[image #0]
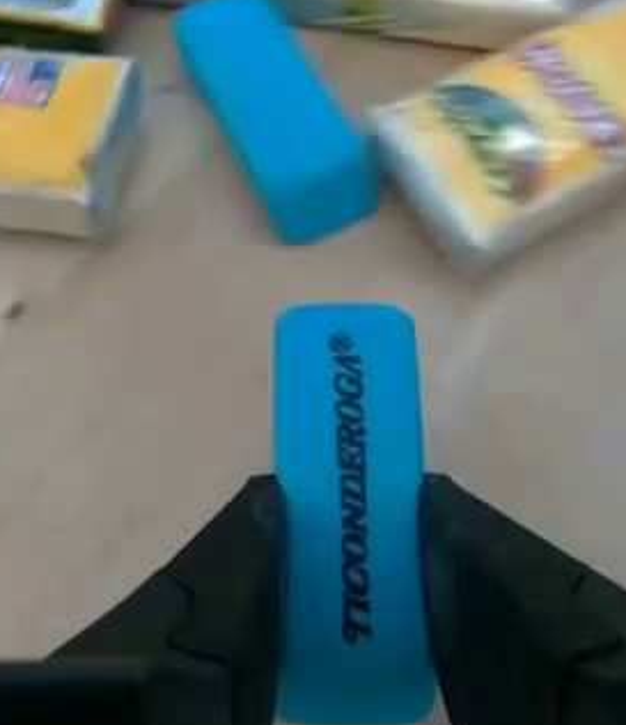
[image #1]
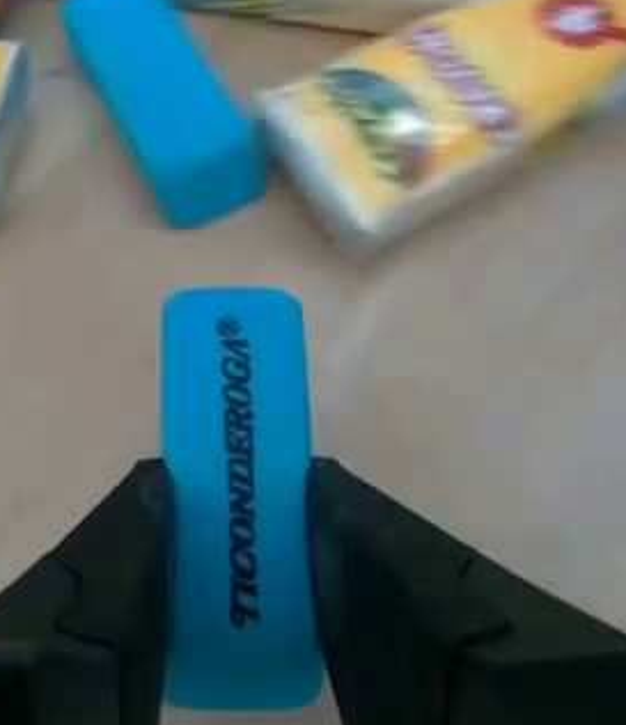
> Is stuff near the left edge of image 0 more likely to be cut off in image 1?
yes
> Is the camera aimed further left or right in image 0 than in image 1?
left
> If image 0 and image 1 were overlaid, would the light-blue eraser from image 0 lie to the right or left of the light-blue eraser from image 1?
right
